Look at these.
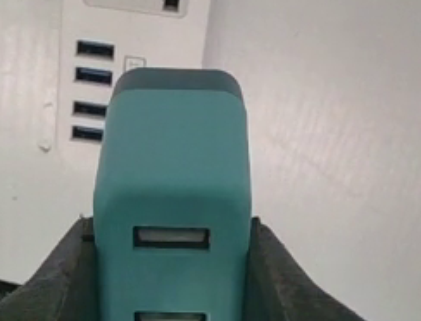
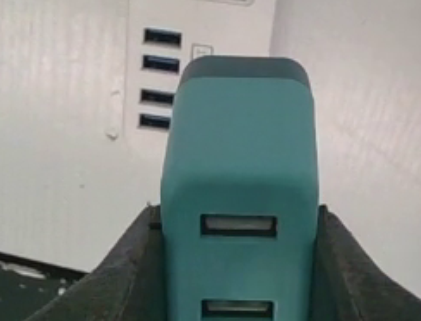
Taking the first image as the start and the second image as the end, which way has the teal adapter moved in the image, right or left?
right
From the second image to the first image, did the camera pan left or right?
right
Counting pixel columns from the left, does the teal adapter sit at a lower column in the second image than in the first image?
no
